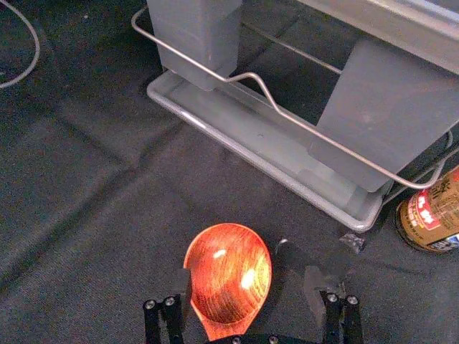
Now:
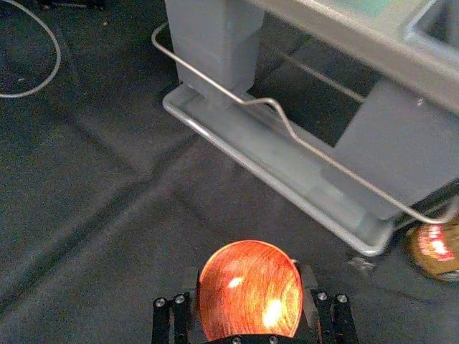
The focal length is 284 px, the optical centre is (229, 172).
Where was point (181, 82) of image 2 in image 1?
[164, 70]
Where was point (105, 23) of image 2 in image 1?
[85, 15]
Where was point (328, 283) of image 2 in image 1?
[322, 262]
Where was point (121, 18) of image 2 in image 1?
[101, 10]
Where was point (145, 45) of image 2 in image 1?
[126, 33]
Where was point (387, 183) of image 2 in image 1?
[373, 152]
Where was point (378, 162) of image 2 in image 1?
[362, 130]
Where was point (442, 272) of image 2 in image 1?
[431, 242]
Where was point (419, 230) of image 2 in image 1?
[408, 203]
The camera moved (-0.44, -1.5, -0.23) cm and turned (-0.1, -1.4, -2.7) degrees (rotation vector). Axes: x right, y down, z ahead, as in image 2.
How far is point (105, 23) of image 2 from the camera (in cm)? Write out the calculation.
Match in image 1: (85, 15)
Lens distortion: small
Corrected for the turn = (85, 15) rotated by (0.1, 1.4, 2.7) degrees = (101, 10)
Parallax in y = 10 − 23 = -13 px
Pixels from centre = 10 − 172 = -162 px
Depth = (focal length × move down − pixels from centre × move ahead) ÷ parallax = (284 × (-1.5) − (-162) × (-0.23)) ÷ (-13) = (-426 − 37.26) ÷ (-13) = -463.26 ÷ (-13) = 35.6 cm
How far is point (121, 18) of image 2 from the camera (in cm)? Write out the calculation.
Match in image 1: (101, 10)
Lens distortion: small
Corrected for the turn = (101, 10) rotated by (0.1, 1.4, 2.7) degrees = (117, 5)
Parallax in y = 5 − 18 = -13 px
Pixels from centre = 5 − 172 = -167 px
Depth = (focal length × move down − pixels from centre × move ahead) ÷ parallax = (284 × (-1.5) − (-167) × (-0.23)) ÷ (-13) = (-426 − 38.41) ÷ (-13) = -464.41 ÷ (-13) = 35.7 cm
